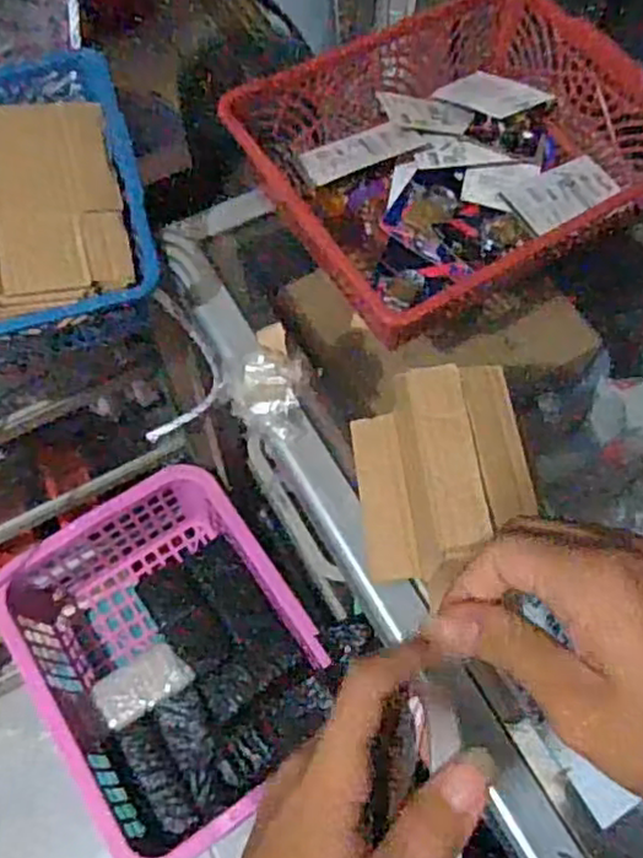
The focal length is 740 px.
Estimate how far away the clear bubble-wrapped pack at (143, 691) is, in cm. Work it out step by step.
Edges: (98, 712), (181, 658)
Real size ≈ 12.6 cm
Size in pixels = √((181 - 98)² + (712 - 658)²) = 99 px
Distance from the camera = focal length · real size / size in pixels = 740 · 12.6 / 99 = 94.2 cm
